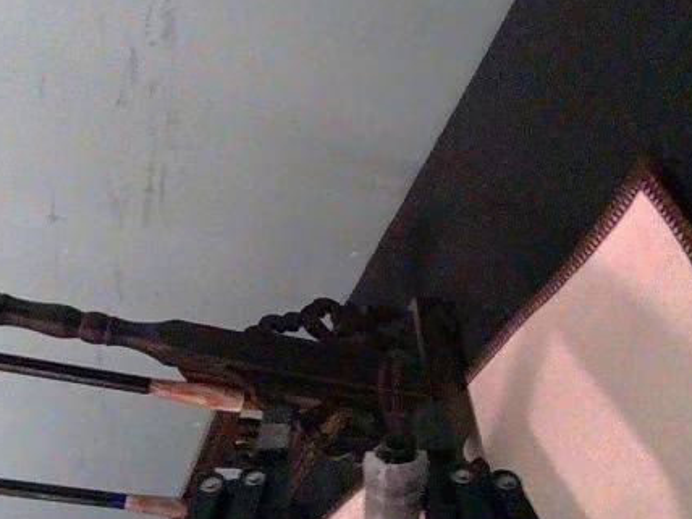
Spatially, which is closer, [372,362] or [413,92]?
[372,362]

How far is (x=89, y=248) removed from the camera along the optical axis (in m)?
0.444

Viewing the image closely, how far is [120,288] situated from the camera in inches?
18.92

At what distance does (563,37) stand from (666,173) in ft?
0.316

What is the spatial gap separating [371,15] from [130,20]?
12.5cm

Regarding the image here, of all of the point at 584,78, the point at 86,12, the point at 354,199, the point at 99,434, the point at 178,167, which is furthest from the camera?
the point at 99,434

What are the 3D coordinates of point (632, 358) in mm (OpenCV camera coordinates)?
(87, 30, 196)

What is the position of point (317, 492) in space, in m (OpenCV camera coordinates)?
(-0.020, 0.165, 0.460)

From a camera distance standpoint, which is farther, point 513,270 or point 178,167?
point 178,167

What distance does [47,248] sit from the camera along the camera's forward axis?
17.39 inches

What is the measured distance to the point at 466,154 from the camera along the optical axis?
0.339 m

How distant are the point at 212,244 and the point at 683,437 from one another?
0.335m

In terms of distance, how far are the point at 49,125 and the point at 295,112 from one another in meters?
0.145

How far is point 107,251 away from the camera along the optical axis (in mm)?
448

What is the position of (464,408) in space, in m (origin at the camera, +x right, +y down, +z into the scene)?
(0.051, 0.064, 0.281)

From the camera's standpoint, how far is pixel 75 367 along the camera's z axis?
24.9cm

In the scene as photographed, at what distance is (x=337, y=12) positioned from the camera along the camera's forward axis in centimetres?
32.2

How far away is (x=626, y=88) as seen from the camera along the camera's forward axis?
225mm

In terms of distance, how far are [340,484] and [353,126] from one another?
0.755 feet

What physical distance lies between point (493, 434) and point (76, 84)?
0.281 meters

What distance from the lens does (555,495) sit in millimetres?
220

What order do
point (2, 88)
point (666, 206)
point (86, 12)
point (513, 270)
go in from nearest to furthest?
point (666, 206) < point (513, 270) < point (86, 12) < point (2, 88)

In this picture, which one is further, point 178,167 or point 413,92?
point 178,167
